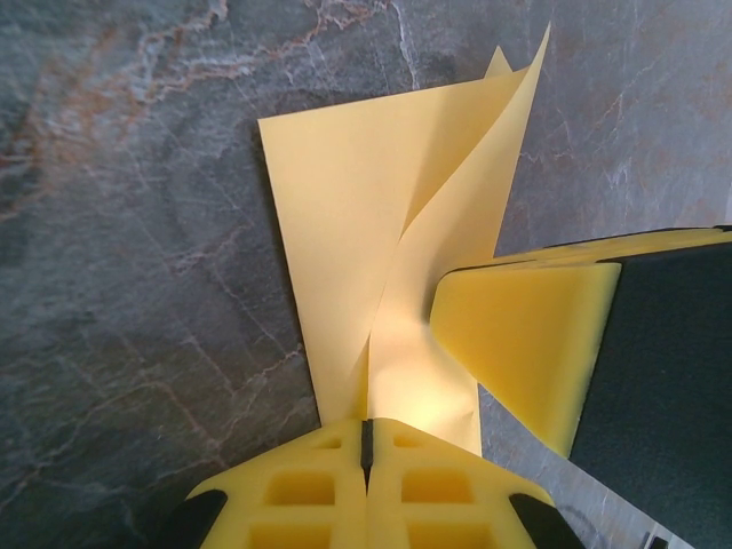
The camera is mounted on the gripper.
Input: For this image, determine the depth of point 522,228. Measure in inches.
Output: 5.4 inches.
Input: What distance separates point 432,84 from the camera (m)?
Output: 0.098 meters.
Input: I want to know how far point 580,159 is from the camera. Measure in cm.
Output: 16.2 centimeters.
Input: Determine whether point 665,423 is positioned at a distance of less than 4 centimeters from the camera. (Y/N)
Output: N.
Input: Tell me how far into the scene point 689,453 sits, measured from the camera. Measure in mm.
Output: 71 millimeters.
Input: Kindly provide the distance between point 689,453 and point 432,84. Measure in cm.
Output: 8.3 centimeters.
